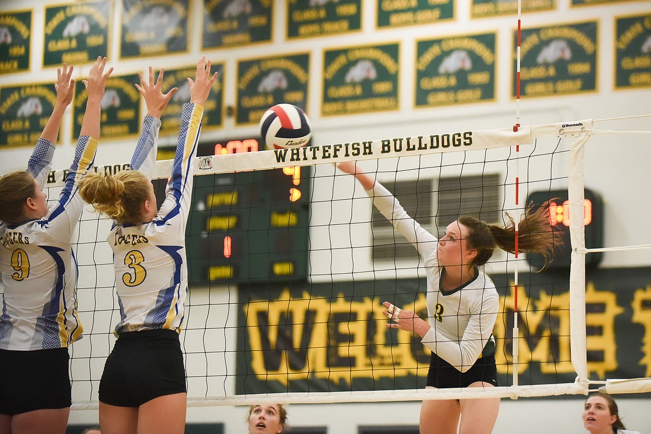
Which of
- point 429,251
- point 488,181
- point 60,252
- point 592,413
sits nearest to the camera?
point 60,252

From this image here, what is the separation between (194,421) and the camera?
15.7 m

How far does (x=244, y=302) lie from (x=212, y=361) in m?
0.97

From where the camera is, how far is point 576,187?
809 centimetres

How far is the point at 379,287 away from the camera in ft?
46.4

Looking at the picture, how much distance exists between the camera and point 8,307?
305 inches

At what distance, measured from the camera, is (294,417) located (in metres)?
15.0

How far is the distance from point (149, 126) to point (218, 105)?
8370 mm

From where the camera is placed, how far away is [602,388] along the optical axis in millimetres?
7711

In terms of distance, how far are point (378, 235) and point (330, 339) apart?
1.19m

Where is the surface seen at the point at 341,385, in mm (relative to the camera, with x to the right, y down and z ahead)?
(149, 1583, 14148)

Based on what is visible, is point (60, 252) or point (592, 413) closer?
point (60, 252)

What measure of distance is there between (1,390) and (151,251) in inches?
46.0

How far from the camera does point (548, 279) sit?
13.1 m

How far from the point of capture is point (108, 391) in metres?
6.66

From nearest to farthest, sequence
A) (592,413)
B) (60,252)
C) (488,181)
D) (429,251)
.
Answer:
(60,252)
(429,251)
(592,413)
(488,181)

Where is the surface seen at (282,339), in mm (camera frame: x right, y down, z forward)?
(-418, 1189, 14625)

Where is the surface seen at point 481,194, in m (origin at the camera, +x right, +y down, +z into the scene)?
(1.45, -0.21, 14.01)

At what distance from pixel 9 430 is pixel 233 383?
25.2ft

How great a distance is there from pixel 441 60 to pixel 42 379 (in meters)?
8.39

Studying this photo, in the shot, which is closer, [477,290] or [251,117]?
[477,290]

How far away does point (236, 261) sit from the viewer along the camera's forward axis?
14.8 meters

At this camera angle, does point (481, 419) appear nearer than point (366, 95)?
Yes
